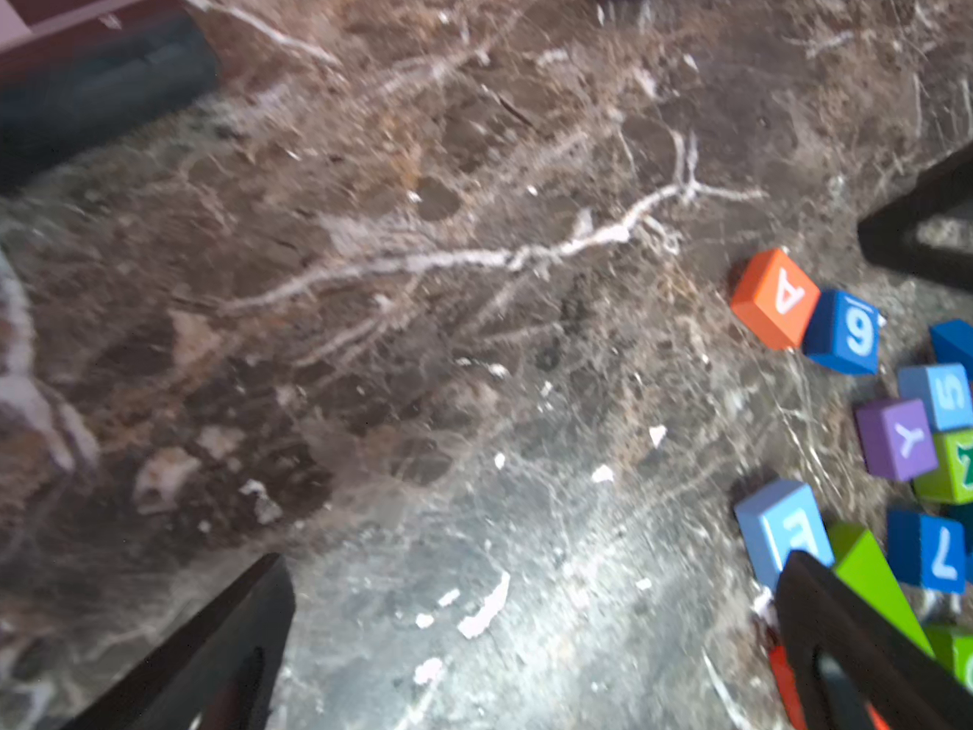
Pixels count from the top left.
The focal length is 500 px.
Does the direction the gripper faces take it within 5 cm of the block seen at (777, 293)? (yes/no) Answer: no
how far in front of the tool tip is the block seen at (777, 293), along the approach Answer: Close to 12.7 cm.
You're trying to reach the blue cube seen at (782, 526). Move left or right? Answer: I'd say right.
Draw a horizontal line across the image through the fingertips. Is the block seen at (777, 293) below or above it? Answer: The block seen at (777, 293) appears above the fingertips in the image.
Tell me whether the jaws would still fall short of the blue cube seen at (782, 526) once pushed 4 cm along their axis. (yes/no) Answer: yes
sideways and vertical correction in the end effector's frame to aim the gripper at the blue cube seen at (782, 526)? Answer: It's 9.7 cm right and 7.2 cm down.
